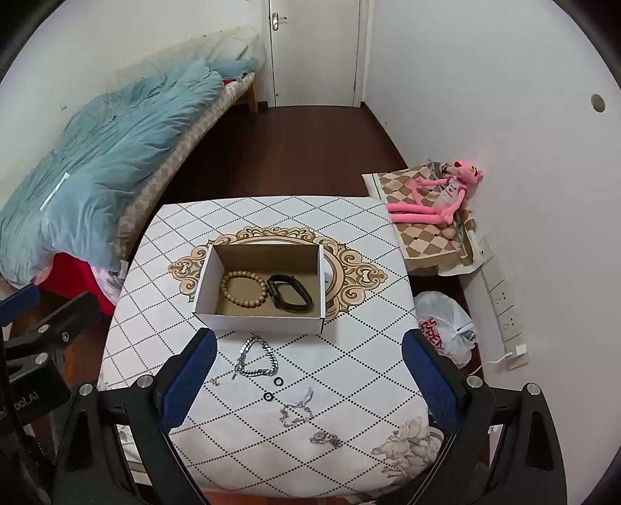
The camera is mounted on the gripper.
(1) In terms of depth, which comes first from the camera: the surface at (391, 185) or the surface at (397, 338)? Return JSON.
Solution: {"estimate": "surface at (397, 338)"}
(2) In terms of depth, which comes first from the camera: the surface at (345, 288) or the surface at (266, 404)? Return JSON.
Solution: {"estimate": "surface at (266, 404)"}
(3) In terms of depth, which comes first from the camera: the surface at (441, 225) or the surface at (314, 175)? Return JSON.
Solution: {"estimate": "surface at (441, 225)"}
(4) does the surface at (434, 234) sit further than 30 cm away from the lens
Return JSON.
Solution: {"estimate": true}
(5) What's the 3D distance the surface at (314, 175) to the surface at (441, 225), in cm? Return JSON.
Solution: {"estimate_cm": 79.2}
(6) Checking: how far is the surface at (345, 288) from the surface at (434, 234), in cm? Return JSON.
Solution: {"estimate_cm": 54.2}
